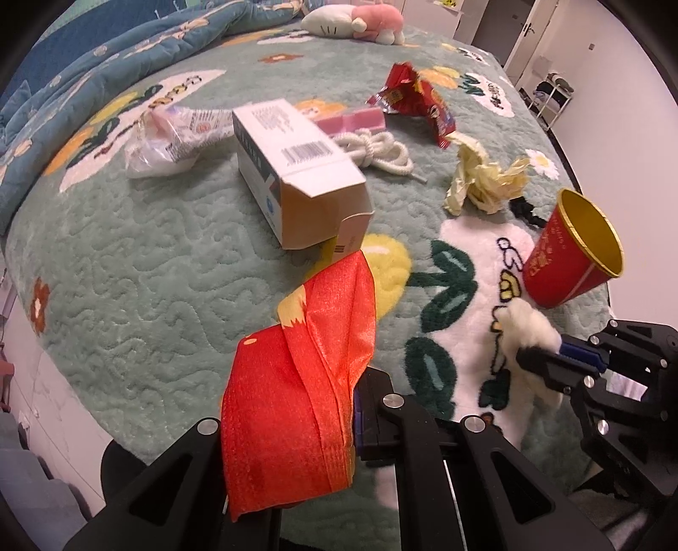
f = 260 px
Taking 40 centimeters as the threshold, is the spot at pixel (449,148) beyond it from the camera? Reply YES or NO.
NO.

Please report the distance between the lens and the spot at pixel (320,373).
I'd estimate 8.1 centimeters.

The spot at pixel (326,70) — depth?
Roughly 32.1 centimeters.

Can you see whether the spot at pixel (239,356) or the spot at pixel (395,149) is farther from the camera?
The spot at pixel (395,149) is farther.

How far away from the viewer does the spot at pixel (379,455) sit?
Roughly 6.8 centimeters.

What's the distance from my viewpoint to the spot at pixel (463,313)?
Depth: 16.6 centimeters.

